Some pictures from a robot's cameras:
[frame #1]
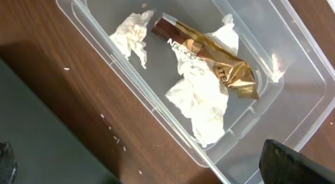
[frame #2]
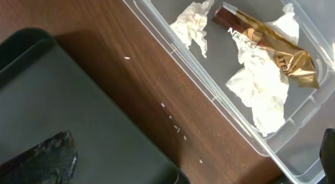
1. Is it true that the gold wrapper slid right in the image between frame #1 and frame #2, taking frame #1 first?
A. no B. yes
B
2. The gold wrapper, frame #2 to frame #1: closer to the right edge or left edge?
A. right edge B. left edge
B
